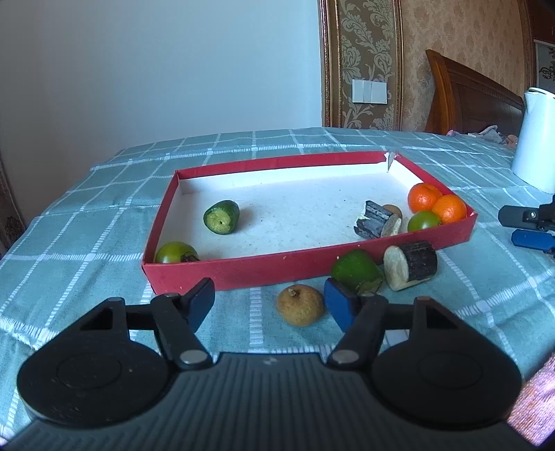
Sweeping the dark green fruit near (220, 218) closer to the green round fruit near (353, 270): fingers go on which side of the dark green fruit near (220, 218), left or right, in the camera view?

left

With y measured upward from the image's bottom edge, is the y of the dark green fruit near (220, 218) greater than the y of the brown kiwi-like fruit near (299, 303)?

yes

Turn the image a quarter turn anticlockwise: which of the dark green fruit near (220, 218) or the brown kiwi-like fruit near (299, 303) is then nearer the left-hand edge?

the dark green fruit

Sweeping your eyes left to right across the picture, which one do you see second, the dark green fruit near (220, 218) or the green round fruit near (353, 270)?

the green round fruit

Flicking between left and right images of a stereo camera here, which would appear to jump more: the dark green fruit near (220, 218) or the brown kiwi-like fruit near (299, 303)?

the brown kiwi-like fruit

